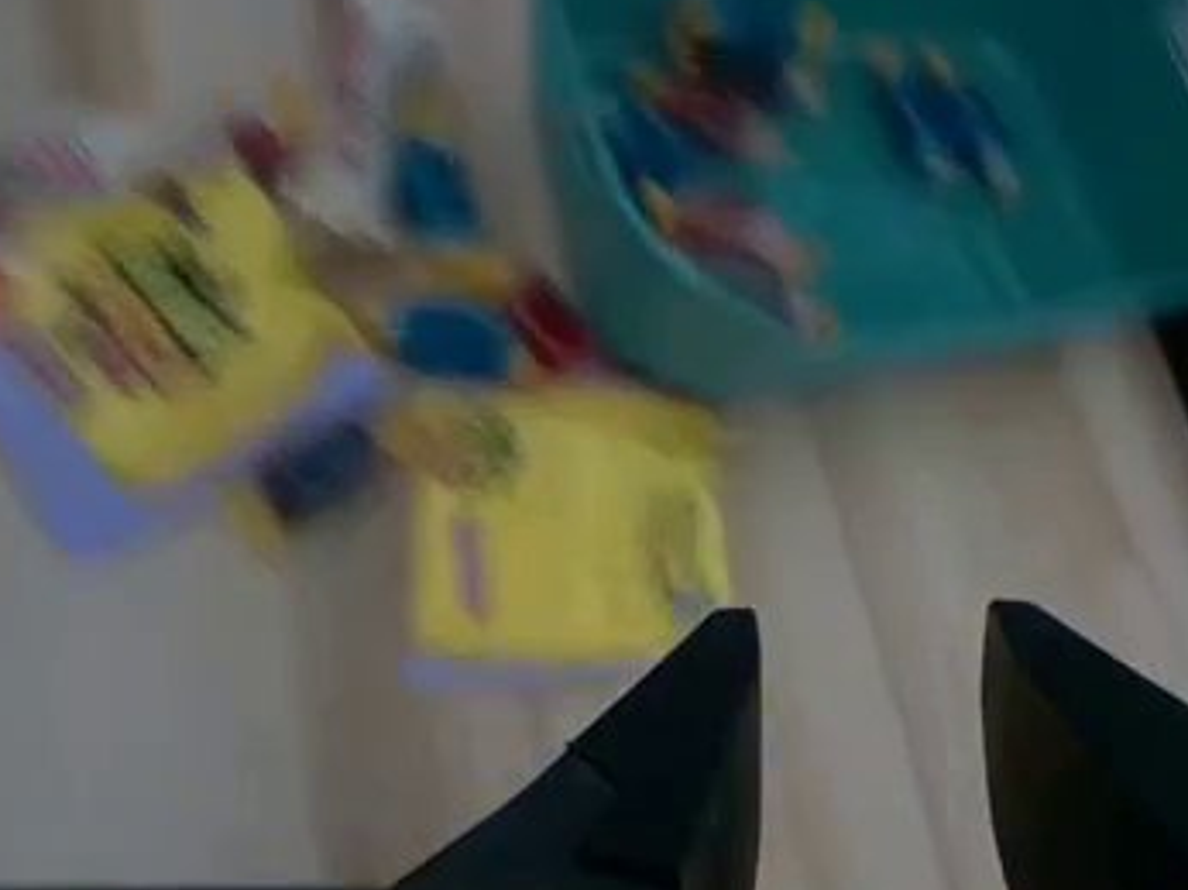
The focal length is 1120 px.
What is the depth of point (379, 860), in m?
0.246
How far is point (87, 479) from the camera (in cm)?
25.0
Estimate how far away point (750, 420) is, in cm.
31.3
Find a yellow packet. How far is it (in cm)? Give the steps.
Pixel: (197, 335)
Edge pixels: (104, 204), (250, 437)
Size in the image = √((250 - 104)² + (437 - 204)²) = 275 px
True size ≈ 6.4 cm
Distance = focal length × true size / size in the image = 1120 × 6.4 / 275 = 26.1 cm
